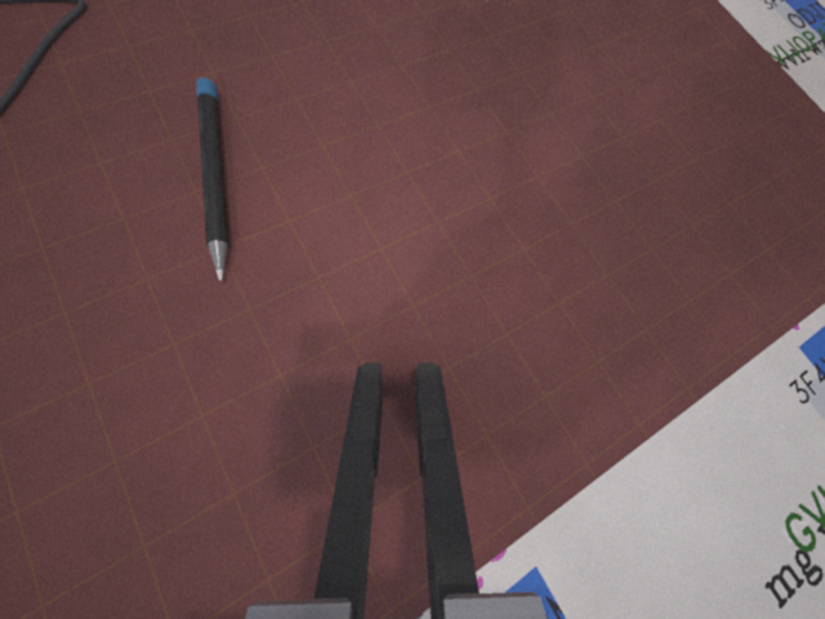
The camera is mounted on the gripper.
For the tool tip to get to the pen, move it three inches to the left, three inches up and three inches forward.
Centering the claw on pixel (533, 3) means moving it four inches to the right and seven inches up.
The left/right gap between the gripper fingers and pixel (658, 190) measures six inches to the right.
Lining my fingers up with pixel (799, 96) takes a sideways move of eleven inches to the right.
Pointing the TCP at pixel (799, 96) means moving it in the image up.
